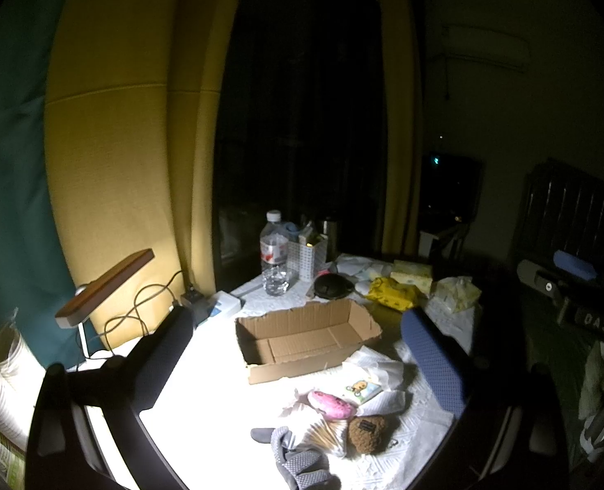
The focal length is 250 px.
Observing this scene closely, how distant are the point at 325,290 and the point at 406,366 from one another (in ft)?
0.903

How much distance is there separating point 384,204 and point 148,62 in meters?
0.969

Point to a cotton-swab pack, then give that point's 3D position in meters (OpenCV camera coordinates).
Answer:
[324, 431], at (0.034, 0.269, 0.289)

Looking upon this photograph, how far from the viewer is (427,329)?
0.292 ft

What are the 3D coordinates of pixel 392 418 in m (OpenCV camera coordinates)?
(0.153, 0.292, 0.330)

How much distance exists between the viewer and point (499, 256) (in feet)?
5.681

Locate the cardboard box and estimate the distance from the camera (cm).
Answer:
[306, 345], 49.4 cm

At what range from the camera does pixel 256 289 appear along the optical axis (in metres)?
0.677

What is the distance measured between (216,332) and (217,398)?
17.5 centimetres

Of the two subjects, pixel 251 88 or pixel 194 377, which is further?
pixel 251 88

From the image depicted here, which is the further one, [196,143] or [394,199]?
[394,199]

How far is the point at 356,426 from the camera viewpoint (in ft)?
0.973

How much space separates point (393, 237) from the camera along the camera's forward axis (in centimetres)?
106.5

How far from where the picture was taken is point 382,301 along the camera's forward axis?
0.604 meters

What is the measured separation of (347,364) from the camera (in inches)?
16.60

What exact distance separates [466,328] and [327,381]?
390mm

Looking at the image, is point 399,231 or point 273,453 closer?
point 273,453

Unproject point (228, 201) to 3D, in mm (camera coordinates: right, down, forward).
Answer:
(-207, -120, 677)

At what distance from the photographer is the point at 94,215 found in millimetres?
286
